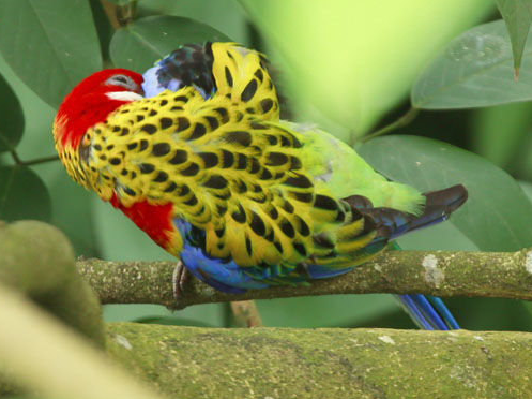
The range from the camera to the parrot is 53.3 cm.
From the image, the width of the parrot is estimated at 10.3 cm.
